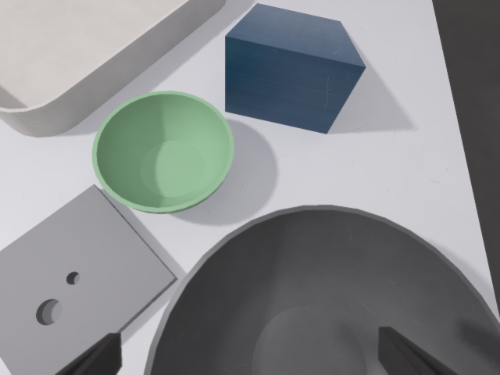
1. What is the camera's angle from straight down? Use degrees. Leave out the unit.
23
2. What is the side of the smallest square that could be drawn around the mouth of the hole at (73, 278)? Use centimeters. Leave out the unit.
0.8
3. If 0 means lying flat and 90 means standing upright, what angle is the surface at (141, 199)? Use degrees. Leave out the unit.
55
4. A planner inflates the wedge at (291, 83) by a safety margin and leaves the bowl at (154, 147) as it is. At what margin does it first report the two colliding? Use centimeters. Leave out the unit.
2.4
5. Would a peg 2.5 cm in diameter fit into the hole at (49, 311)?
no
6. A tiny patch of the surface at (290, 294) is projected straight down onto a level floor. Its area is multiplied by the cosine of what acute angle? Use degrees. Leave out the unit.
12
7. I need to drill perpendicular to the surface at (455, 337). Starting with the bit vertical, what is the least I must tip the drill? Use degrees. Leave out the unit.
64
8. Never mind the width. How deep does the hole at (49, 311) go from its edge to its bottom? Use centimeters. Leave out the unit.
0.6
